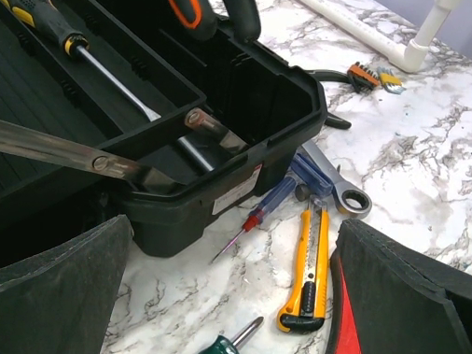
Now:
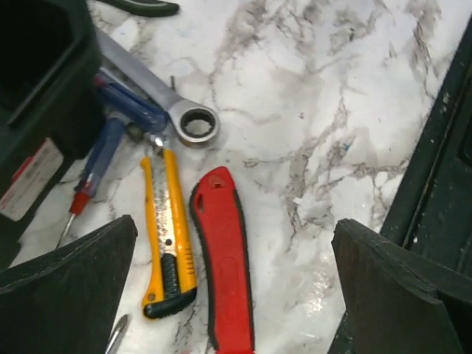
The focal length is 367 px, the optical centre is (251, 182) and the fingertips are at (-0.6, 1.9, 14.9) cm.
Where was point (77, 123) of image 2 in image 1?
[277, 167]
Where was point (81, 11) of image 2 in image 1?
[320, 98]
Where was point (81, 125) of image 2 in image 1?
[277, 170]
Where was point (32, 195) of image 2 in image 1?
[228, 202]
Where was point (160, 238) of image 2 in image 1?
[305, 270]
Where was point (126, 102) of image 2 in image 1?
[306, 168]
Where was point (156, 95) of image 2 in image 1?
[326, 172]
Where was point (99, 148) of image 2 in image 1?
[275, 193]
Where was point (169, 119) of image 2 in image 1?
[334, 190]
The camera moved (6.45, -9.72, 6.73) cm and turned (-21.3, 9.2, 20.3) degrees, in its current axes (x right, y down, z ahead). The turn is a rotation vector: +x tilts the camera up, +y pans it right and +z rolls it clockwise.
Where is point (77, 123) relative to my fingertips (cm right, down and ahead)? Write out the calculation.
In image 1: (277, 167)
Lens distortion: small
Without the rotation = (277, 167) rotated by (21.3, -9.2, -20.3) degrees = (185, 26)
Disparity in x = 185 - 77 = 108 px
Pixels from centre = 185 - 251 = -66 px
Depth = (focal length * move right - pixels from centre * move ahead) / disparity = (367 * 6.45 - (-66) * 6.73) / 108 = (2367.15 - (-444.18)) / 108 = 2811.33 / 108 = 26.0 cm
Right of the camera = (x - centre x) * depth / focal length = (77 - 251) * 26.0 / 367 = -12.3 cm
Down from the camera = (y - centre y) * depth / focal length = (123 - 182) * 26.0 / 367 = -4.2 cm
Offset = (right, down, depth) - fingertips = (-12.3, -4.2, 26.0) - (-0.6, 1.9, 14.9) = (-11.7, -6.1, 11.1) cm
Between the fingers? no
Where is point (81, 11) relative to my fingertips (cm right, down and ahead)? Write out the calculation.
In image 1: (320, 98)
Lens distortion: small
Without the rotation = (320, 98) rotated by (21.3, -9.2, -20.3) degrees = (202, -75)
Disparity in x = 202 - 81 = 121 px
Pixels from centre = 202 - 251 = -49 px
Depth = (focal length * move right - pixels from centre * move ahead) / disparity = (367 * 6.45 - (-49) * 6.73) / 121 = (2367.15 - (-329.77)) / 121 = 2696.92 / 121 = 22.3 cm
Right of the camera ~ -10.5 cm
Down from the camera ~ -10.5 cm
Offset = (right, down, depth) - fingertips = (-10.5, -10.5, 22.3) - (-0.6, 1.9, 14.9) = (-9.9, -12.4, 7.4) cm
Between the fingers? no
